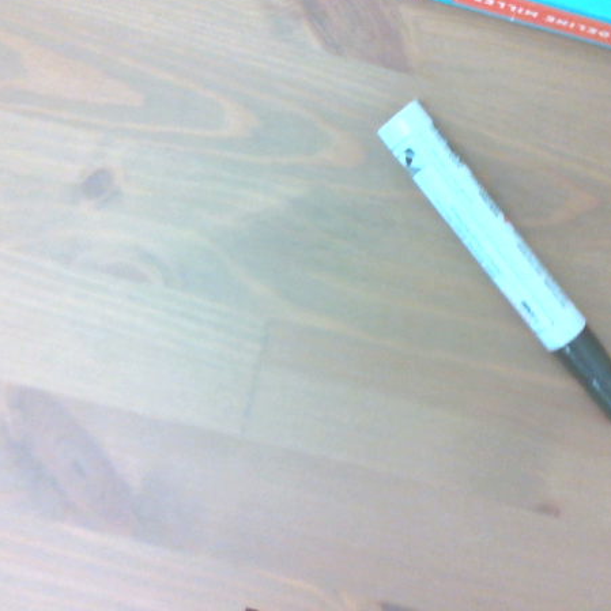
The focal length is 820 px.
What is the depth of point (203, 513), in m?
0.301
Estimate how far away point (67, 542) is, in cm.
30.2
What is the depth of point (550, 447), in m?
0.299
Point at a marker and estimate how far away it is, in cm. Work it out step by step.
Position in the image: (502, 257)
Edge pixels: (498, 288), (537, 258)
Apparent span = sqrt((537 - 498)**2 + (288 - 258)**2) = 49 px
Physical span ~ 1.6 cm
Depth = focal length * physical span / apparent span = 820 * 1.6 / 49 = 26.8 cm
